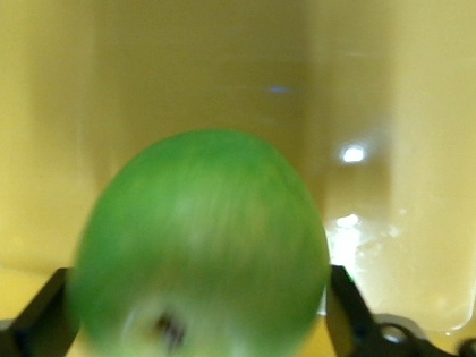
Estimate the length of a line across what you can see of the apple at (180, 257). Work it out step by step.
True size ≈ 6.7 cm
Edge pixels: (76, 257), (328, 257)
Size in pixels = 328 - 76 = 252 px
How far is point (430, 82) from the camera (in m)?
0.168
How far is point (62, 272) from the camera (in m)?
0.142
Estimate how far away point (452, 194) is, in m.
0.171
